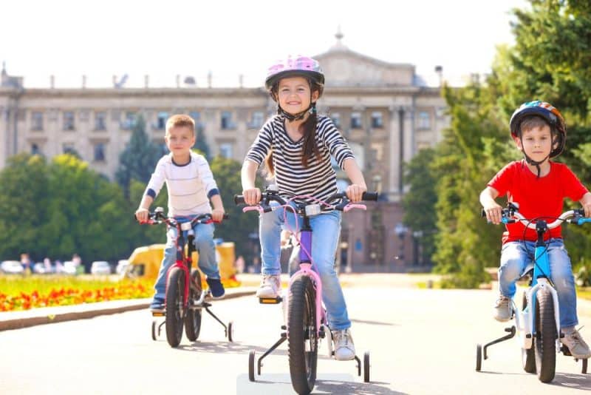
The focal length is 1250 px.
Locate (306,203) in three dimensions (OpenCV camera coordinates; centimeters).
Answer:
(7, 4, 749)

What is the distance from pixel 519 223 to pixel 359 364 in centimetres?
141

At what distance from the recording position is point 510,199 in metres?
8.43

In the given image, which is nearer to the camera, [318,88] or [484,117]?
[318,88]

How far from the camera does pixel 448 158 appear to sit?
62250mm

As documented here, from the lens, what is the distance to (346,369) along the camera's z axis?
905cm

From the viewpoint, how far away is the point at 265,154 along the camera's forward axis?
26.1ft

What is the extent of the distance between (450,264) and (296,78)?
159 ft

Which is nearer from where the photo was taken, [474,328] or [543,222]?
[543,222]

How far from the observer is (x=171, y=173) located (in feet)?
36.7

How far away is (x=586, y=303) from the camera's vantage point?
712 inches

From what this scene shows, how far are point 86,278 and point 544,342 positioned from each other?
23624mm

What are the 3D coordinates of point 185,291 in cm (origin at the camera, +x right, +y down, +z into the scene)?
(-95, 81, 1077)

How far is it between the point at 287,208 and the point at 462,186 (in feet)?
124

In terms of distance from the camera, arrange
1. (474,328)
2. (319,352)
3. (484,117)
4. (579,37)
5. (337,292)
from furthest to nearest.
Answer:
(484,117) > (579,37) > (474,328) > (319,352) > (337,292)

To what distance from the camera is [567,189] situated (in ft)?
27.1

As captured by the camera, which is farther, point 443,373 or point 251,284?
point 251,284

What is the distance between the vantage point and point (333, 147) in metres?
7.72

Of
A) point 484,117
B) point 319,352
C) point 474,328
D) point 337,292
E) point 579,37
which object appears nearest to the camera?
point 337,292

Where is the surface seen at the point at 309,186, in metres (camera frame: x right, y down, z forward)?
(0.09, -0.07, 7.97)

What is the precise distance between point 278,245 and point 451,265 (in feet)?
157

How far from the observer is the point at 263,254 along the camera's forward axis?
795 cm

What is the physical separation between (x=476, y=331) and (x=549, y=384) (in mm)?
5563
